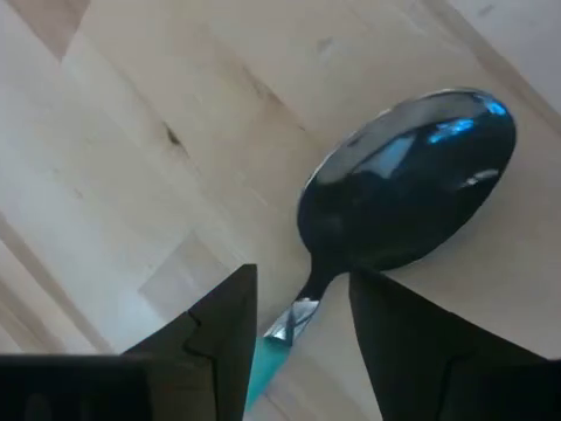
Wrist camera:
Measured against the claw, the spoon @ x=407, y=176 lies right.
